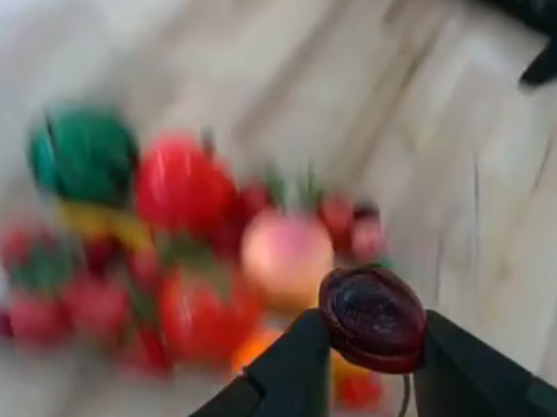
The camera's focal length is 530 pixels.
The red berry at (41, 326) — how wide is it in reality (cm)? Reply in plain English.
To fit around the red berry at (41, 326), the fingers should spread 2.6 cm.
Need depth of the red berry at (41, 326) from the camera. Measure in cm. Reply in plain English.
The camera is separated from the red berry at (41, 326) by 26.5 cm.
